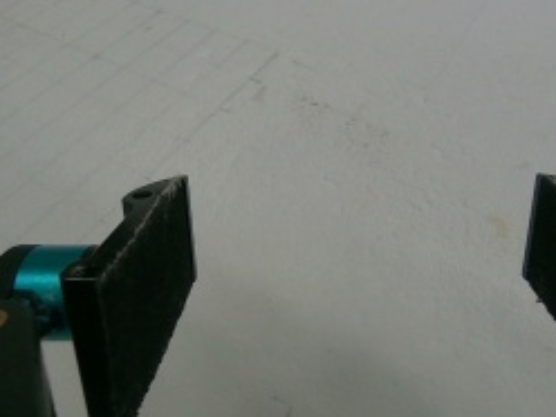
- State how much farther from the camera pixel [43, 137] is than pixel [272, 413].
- 74 mm
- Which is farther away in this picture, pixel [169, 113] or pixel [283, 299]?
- pixel [169, 113]
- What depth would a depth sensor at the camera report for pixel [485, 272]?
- 160 mm
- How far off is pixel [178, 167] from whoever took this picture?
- 197 mm
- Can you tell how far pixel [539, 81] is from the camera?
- 218 mm
